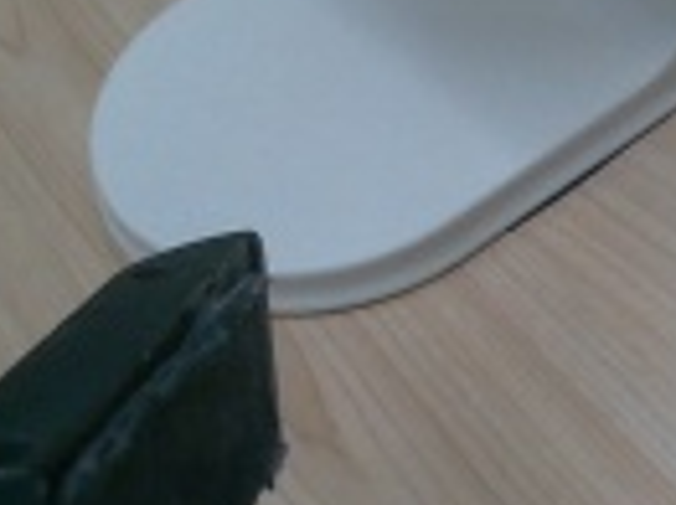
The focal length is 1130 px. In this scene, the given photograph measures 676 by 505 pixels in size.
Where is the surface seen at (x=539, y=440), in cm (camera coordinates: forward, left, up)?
(19.0, -3.4, -3.2)

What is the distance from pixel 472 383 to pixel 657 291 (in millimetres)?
38

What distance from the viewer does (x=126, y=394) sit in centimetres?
7.9

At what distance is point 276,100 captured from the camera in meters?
0.24

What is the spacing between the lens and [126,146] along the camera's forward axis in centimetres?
24.6

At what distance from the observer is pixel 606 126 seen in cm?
21.8

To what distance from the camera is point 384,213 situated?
8.47 inches

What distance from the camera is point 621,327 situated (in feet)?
0.65

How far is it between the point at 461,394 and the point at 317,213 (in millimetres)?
46

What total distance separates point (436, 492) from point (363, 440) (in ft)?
0.06

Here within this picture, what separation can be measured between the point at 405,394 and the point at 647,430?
4.4cm

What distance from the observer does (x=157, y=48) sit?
0.860ft

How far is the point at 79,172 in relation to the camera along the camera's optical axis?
260 mm

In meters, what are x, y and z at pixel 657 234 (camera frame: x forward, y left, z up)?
(0.209, -0.061, 0.003)

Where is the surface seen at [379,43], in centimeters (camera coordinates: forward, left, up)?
(24.6, -1.0, 4.5)

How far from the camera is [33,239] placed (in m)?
0.25

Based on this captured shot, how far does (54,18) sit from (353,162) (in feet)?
0.35
